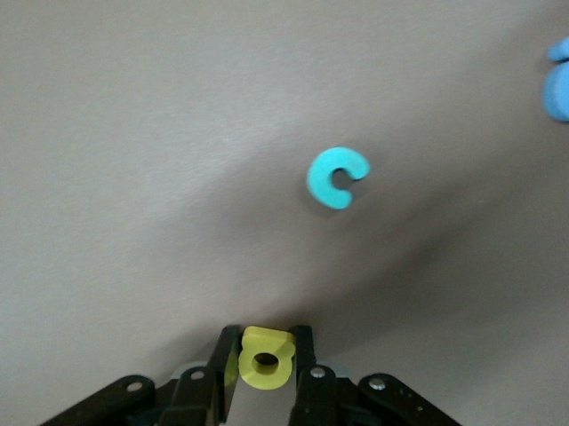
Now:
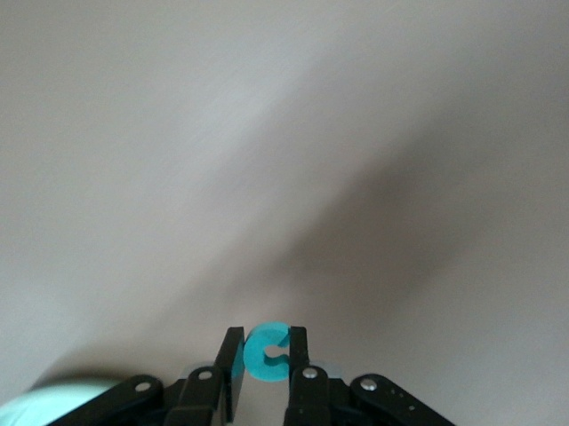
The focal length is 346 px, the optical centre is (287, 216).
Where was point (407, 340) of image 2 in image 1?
[265, 410]
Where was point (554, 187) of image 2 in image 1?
[499, 217]
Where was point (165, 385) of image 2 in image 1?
on the gripper
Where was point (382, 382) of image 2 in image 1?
on the gripper
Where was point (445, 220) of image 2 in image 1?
[341, 236]
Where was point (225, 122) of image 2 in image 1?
[40, 28]
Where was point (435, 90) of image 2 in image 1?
[348, 43]
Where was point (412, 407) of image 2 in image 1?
on the gripper
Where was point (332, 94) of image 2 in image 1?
[202, 19]
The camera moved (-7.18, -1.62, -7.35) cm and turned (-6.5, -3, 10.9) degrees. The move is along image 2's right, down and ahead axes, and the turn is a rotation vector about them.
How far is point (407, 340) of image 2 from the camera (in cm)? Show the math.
Match in image 1: (265, 410)
Lens distortion: small
Without the rotation = (265, 410) rotated by (6.5, 3, -10.9) degrees = (315, 361)
Parallax in x = 315 - 407 = -92 px
Pixels from centre = 315 - 287 = 28 px
Depth = (focal length * move right - pixels from centre * move ahead) / parallax = (346 * (-7.18) - 28 * (-7.35)) / (-92) = (-2484.28 - (-205.8)) / (-92) = -2278.48 / (-92) = 24.8 cm
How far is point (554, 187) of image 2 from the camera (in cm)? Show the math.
Match in image 1: (499, 217)
Lens distortion: small
Without the rotation = (499, 217) rotated by (6.5, 3, -10.9) degrees = (520, 133)
Parallax in y = 133 - 187 = -54 px
Pixels from centre = 133 - 216 = -83 px
Depth = (focal length * move down - pixels from centre * move ahead) / parallax = (346 * (-1.62) - (-83) * (-7.35)) / (-54) = (-560.52 - 610.05) / (-54) = -1170.57 / (-54) = 21.7 cm
